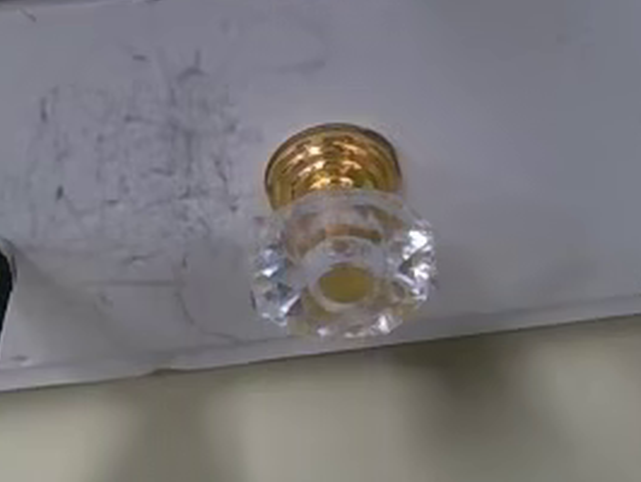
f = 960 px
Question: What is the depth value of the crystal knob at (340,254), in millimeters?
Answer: 84 mm

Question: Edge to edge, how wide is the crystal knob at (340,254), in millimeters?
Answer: 16 mm

